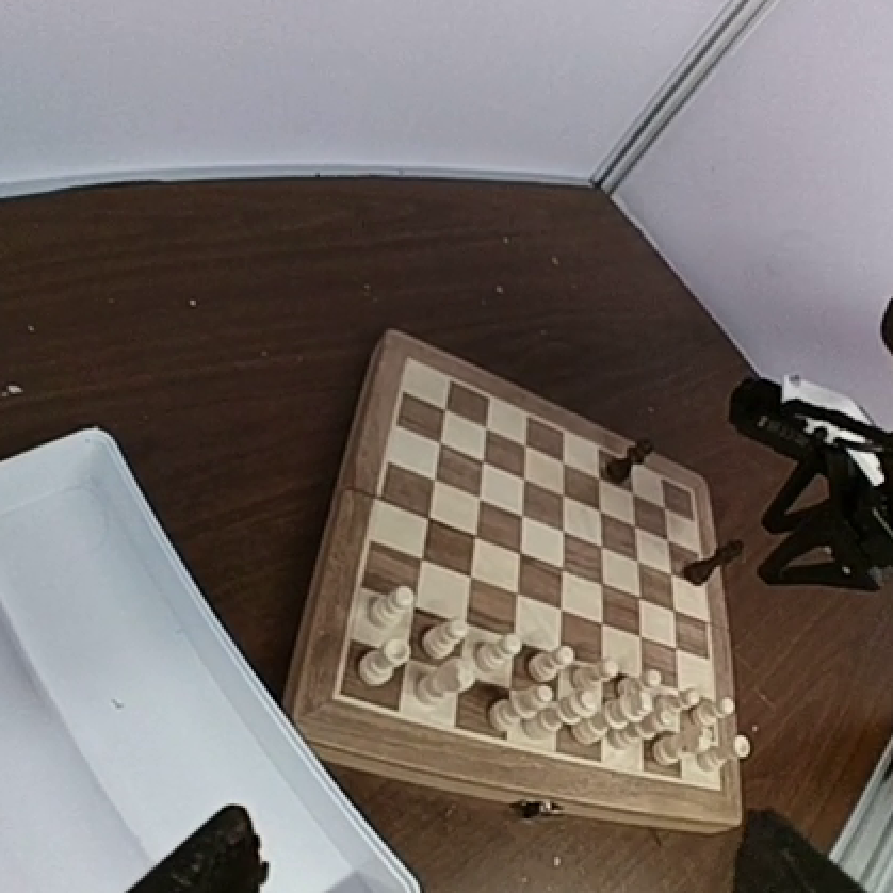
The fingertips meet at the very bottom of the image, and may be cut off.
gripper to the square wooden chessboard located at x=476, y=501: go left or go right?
left
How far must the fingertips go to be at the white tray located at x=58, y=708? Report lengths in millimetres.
around 267 mm
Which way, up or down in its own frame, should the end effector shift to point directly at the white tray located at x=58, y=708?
down
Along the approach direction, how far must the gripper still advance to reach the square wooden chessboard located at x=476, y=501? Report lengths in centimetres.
around 32.9 cm
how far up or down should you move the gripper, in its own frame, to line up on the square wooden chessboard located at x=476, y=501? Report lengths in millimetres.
down by 107 mm
